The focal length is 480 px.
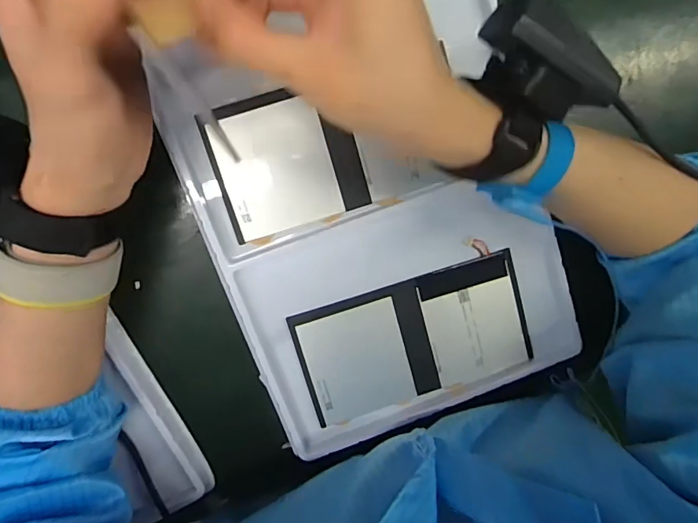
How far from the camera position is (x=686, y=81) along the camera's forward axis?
1.226ft

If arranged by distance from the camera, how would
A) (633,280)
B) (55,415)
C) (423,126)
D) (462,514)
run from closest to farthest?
(423,126)
(462,514)
(55,415)
(633,280)

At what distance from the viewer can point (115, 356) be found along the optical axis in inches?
13.63

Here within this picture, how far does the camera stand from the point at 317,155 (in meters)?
0.33

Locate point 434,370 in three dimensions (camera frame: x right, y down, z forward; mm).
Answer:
(66, 84, 372)

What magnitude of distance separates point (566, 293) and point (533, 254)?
1.64 inches

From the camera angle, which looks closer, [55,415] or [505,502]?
[505,502]

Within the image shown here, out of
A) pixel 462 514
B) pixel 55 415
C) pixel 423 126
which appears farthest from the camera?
pixel 55 415

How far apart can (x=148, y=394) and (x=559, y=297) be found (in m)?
0.32

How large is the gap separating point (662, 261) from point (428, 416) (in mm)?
194

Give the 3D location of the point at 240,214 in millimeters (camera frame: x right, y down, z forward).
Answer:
(-75, -32, 331)

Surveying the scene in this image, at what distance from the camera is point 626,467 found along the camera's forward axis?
25.2 cm

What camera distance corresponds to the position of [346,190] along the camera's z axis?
0.34 m

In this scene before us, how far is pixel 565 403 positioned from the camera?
0.34 meters

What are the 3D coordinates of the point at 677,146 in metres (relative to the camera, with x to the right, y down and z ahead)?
(0.264, -0.093, 0.386)

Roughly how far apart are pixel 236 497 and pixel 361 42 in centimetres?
34.9

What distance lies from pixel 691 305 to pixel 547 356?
0.11m

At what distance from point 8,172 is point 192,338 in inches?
6.92

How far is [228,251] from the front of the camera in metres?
0.34

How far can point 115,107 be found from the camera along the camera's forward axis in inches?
8.38

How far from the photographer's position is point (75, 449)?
0.29m

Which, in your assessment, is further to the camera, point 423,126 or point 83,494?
point 83,494
